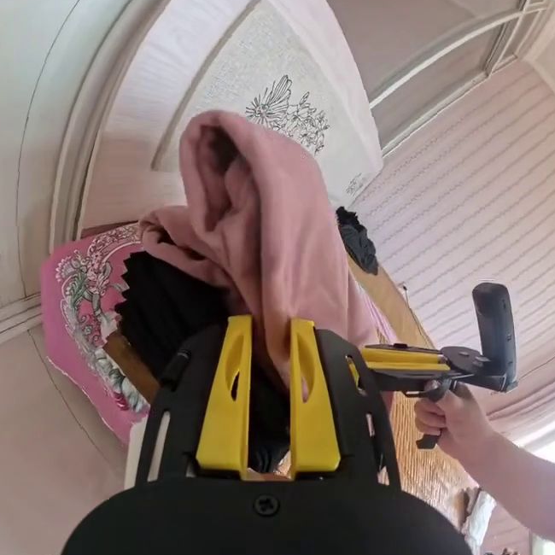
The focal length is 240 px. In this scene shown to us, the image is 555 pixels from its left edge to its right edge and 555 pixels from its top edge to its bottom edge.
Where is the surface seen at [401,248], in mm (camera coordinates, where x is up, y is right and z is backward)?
(267, 1042, -1893)

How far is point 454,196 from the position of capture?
1571mm

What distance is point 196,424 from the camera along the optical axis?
0.062m

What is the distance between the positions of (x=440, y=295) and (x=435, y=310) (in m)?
0.150

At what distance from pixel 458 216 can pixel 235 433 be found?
7.159 feet

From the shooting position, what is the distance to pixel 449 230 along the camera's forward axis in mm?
1661

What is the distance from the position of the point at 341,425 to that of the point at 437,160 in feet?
7.166

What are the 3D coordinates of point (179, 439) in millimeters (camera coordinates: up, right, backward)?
(-46, -29, -57)

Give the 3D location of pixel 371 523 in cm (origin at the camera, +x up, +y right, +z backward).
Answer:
(-5.3, 2.2, -3.3)

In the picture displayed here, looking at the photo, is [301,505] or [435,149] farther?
[435,149]

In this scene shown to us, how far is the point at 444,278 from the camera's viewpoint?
69.67 inches

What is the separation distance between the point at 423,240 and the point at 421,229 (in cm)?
9.4

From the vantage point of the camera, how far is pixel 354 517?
0.113ft

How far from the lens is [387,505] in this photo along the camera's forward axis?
3.6 cm

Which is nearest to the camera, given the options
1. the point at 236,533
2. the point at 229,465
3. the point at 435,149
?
the point at 236,533

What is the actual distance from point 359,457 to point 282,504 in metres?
0.027

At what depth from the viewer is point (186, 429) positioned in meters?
0.060

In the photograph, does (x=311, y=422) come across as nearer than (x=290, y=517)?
No

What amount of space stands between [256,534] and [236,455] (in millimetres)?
24

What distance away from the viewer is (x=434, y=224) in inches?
67.54

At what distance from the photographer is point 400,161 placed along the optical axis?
171.2 cm

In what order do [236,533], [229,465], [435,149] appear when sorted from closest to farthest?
[236,533]
[229,465]
[435,149]
